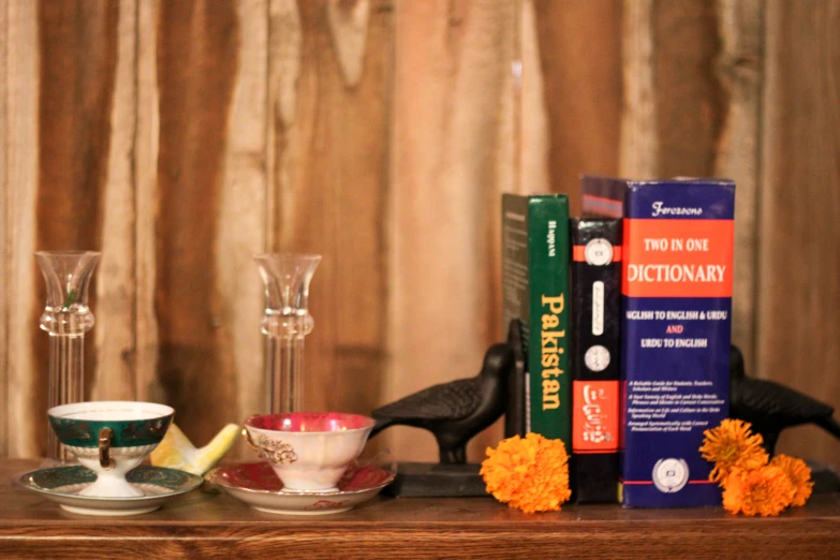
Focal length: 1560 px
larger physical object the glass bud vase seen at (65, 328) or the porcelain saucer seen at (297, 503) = The glass bud vase.
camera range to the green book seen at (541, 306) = 1.22 metres.
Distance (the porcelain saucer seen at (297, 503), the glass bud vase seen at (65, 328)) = 0.26 metres.
